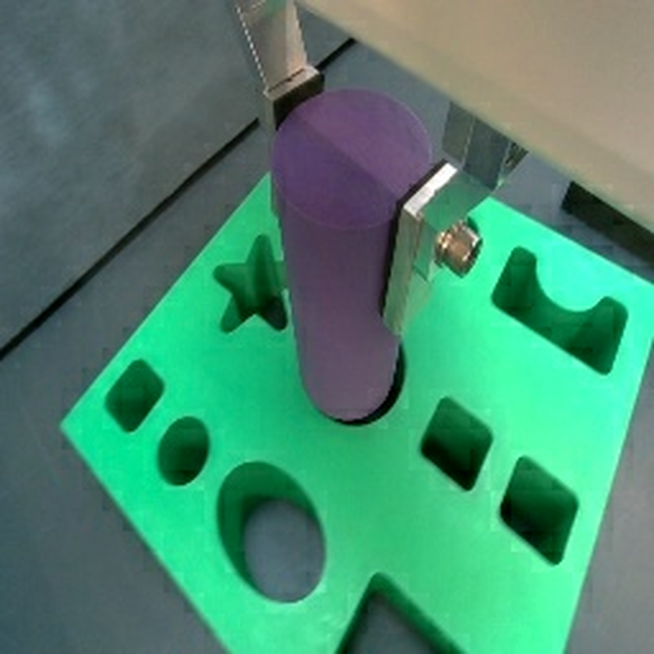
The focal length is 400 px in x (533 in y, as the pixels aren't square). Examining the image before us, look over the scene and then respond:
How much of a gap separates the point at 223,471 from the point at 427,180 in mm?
137

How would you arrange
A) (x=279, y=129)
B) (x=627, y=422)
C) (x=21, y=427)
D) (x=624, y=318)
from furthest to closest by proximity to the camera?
1. (x=21, y=427)
2. (x=624, y=318)
3. (x=627, y=422)
4. (x=279, y=129)

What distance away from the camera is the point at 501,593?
0.521 ft

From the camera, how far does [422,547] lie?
16.8 cm

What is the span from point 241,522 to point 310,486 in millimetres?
57

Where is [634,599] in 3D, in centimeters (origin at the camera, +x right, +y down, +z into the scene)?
(15.5, 9.9, 19.5)

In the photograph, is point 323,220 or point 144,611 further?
point 144,611

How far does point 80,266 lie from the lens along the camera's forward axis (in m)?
0.31

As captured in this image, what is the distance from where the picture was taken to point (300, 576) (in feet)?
0.69

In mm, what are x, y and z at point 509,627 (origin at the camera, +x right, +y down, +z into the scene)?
(74, 87, 154)

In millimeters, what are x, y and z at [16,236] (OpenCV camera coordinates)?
(-219, -51, 287)

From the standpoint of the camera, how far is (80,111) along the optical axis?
30.2 centimetres

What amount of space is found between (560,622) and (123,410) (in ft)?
0.72

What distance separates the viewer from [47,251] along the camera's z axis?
297mm

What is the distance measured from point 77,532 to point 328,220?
220mm

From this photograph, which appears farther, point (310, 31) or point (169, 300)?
point (310, 31)

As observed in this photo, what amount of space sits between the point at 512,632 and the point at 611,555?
0.09 metres

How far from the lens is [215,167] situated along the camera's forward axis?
0.35m

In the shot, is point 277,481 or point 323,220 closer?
point 323,220

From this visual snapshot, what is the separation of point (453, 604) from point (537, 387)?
88 millimetres

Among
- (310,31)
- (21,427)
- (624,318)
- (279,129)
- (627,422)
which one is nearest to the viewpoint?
(279,129)

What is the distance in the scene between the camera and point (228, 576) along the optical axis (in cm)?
17.0

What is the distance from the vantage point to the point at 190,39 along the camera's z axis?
33.7 cm
